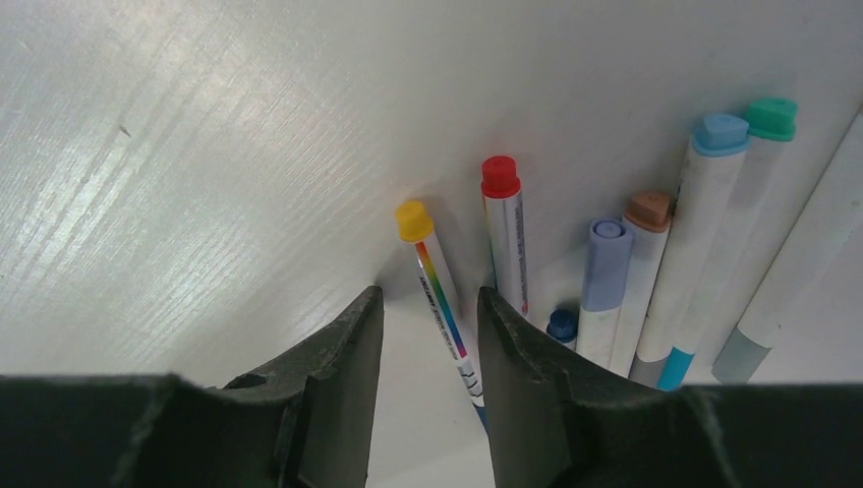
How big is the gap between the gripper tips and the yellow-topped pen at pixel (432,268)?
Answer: My estimate: 1.8 centimeters.
